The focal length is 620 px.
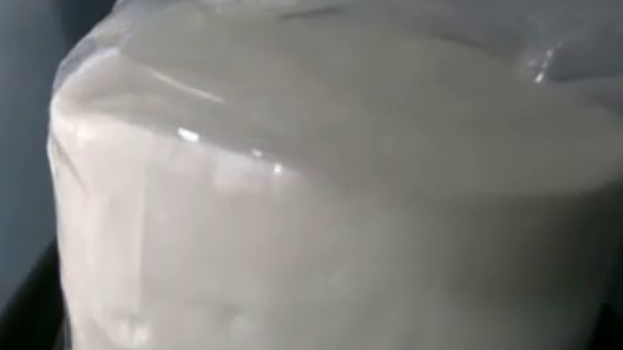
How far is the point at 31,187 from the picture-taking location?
314mm

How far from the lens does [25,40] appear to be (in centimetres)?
39.4

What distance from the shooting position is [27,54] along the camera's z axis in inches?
15.15

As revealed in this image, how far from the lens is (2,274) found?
278mm
